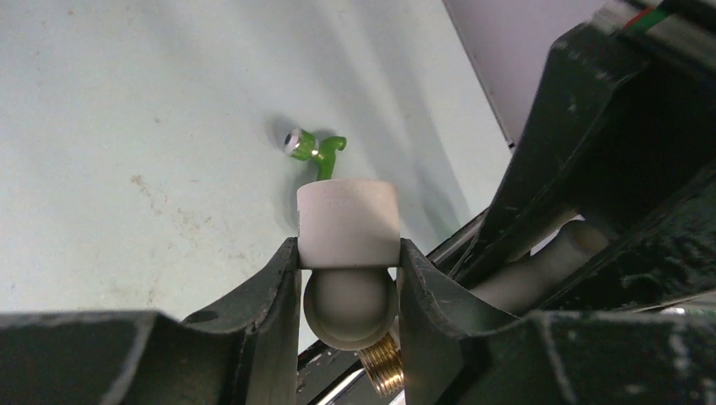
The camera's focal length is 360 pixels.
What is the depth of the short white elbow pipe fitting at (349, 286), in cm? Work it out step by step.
Actual span ≈ 5.7 cm
Edge pixels: (347, 179), (351, 349)
Span in the image = sqrt((351 - 347)^2 + (349 - 179)^2) = 170 px
Depth = focal length * actual span / span in the image = 360 * 5.7 / 170 = 12.1 cm
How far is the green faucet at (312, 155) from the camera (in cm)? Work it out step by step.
Actual span ≈ 6.7 cm
Edge pixels: (284, 150), (334, 159)
Span in the image = sqrt((334 - 284)^2 + (159 - 150)^2) = 51 px
Depth = focal length * actual span / span in the image = 360 * 6.7 / 51 = 47.3 cm
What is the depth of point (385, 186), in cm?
12.8
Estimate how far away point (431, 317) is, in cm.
7.5
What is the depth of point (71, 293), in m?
0.344
